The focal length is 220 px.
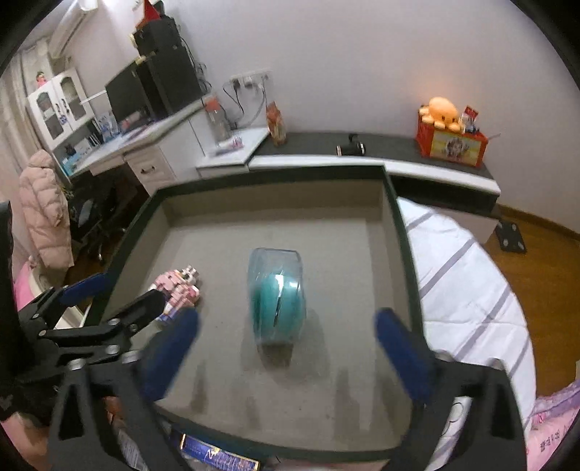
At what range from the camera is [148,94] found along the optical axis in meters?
0.754

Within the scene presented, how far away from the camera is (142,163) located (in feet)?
2.897

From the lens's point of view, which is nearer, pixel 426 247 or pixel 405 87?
pixel 426 247

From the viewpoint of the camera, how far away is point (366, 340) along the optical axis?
152mm

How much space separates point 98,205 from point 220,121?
118.0cm

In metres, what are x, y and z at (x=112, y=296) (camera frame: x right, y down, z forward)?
(-0.187, 0.051, 0.184)

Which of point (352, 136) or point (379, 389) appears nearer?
point (379, 389)

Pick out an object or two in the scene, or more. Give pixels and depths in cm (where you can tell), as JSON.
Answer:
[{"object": "clear plastic case", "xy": [277, 301]}, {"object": "white striped cloth", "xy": [468, 275], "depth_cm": 15.8}, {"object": "tray", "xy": [399, 225], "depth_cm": 15.4}]

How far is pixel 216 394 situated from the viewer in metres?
0.144

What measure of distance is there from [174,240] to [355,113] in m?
1.075

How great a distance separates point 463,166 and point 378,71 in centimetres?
58.2

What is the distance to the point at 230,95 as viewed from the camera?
3.342 feet

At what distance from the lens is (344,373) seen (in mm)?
141

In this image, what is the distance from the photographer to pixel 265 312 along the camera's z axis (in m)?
0.126

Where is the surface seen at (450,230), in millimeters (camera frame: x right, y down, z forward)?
(179, -19, 194)

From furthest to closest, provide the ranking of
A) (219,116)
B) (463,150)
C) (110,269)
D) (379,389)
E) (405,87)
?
(219,116) → (405,87) → (463,150) → (110,269) → (379,389)

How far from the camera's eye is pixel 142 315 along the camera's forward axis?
0.398 ft

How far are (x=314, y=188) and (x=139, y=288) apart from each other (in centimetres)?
23.2
